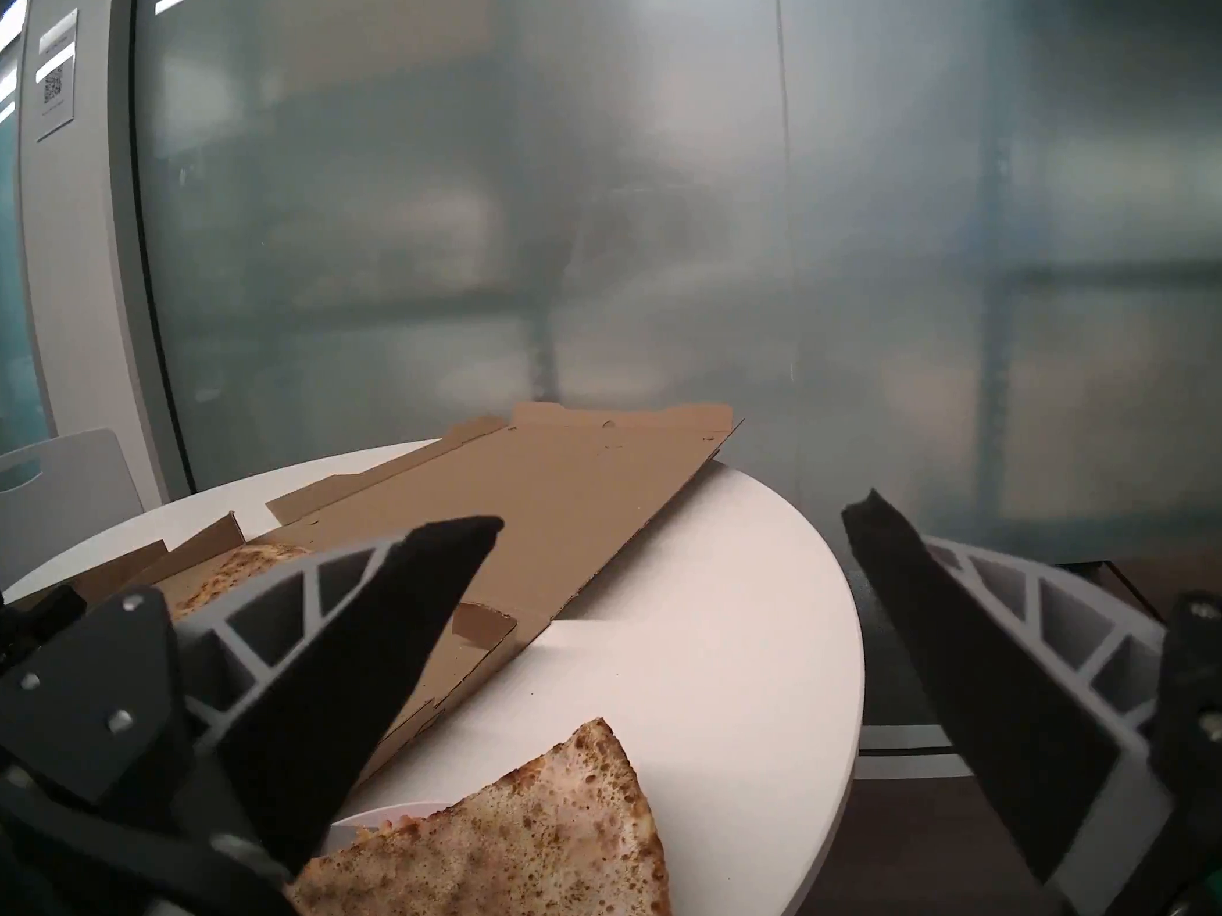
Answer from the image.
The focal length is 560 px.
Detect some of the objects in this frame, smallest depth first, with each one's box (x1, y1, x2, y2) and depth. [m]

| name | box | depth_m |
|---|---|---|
| pizza slice | [171, 543, 309, 621] | 0.491 |
| cardboard pizza box | [67, 402, 735, 780] | 0.649 |

